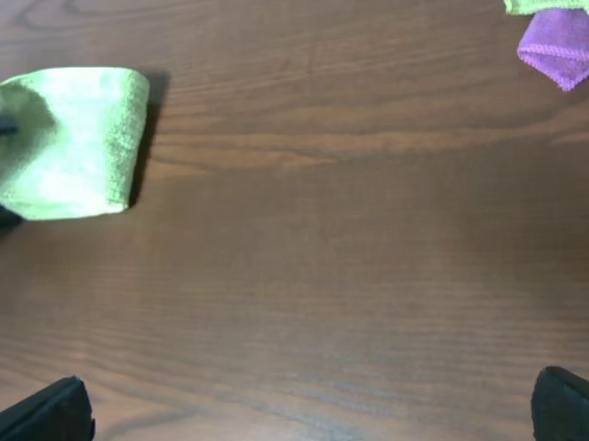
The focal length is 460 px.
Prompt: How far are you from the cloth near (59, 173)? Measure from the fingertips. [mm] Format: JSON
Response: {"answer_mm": 358}

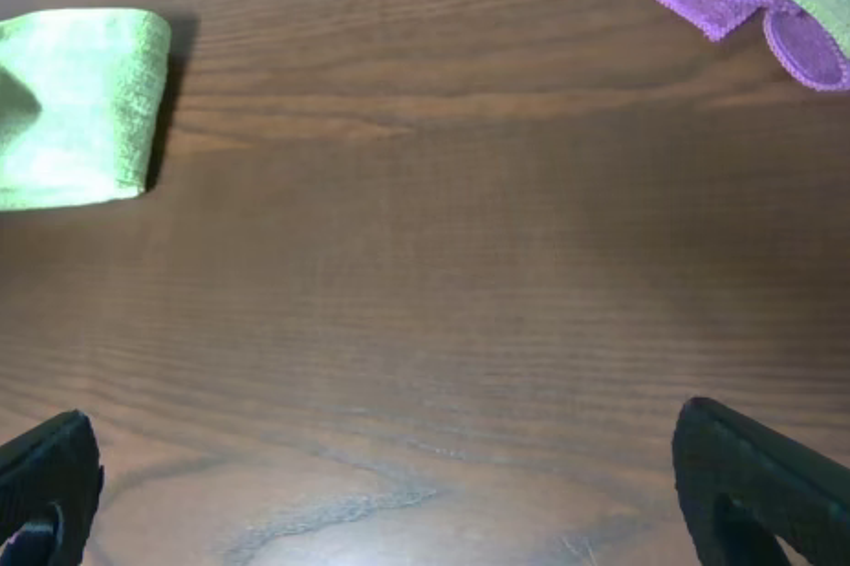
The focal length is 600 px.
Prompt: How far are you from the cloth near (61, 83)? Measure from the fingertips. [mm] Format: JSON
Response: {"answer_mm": 387}

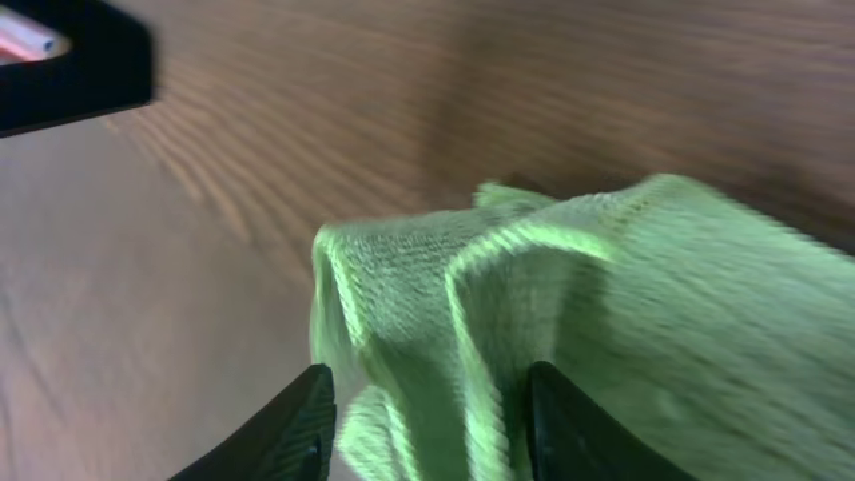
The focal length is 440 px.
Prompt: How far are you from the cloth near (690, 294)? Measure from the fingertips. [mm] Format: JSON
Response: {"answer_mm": 78}

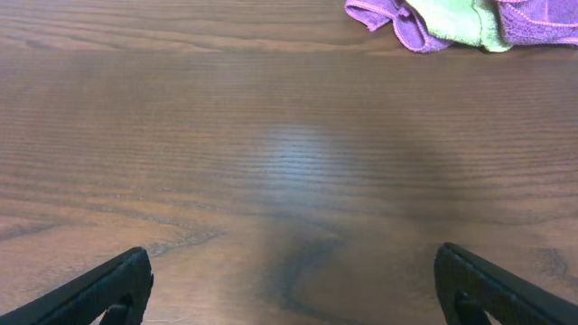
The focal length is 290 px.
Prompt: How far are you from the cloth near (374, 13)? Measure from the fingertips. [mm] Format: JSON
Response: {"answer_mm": 289}

